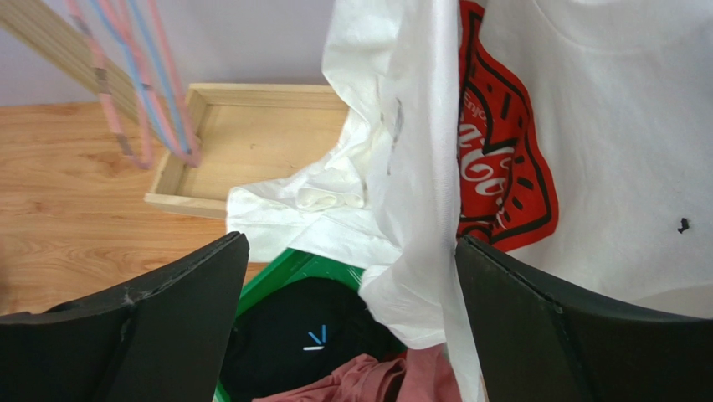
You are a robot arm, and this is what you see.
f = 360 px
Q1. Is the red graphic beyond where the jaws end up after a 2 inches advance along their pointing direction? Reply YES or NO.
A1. YES.

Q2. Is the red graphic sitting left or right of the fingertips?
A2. Right.

